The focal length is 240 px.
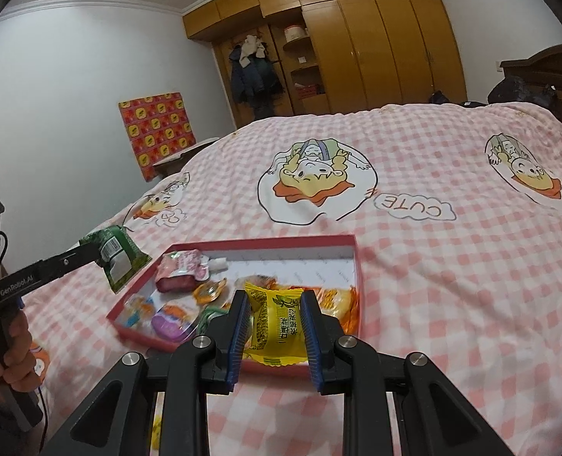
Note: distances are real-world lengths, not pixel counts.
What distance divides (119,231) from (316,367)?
21.6 centimetres

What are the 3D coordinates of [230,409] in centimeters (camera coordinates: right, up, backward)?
(-3.9, -14.4, -14.5)

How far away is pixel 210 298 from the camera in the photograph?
24.9 centimetres

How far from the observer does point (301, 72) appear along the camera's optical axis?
2538 millimetres

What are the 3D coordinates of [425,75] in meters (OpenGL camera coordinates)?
(1.521, 1.611, -1.754)

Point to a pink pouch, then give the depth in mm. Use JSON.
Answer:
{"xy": [183, 272], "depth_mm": 279}

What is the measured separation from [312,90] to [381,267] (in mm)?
2872

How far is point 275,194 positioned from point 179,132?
7.363 ft

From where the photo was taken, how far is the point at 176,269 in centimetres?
28.6

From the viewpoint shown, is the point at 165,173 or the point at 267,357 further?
the point at 165,173

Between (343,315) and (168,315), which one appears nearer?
(343,315)

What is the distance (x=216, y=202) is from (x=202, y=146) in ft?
5.604

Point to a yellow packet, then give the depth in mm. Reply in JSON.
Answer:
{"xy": [276, 324], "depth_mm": 104}

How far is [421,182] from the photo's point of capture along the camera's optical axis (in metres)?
0.399

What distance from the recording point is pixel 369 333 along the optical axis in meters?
0.180

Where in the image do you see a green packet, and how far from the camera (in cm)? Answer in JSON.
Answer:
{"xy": [120, 255], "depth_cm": 18.6}

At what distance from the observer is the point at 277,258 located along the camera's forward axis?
0.317 meters

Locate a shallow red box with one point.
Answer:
[355, 255]

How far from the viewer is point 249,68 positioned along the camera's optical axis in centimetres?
248.2

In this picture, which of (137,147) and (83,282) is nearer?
(83,282)

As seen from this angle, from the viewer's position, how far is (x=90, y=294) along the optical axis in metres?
0.330
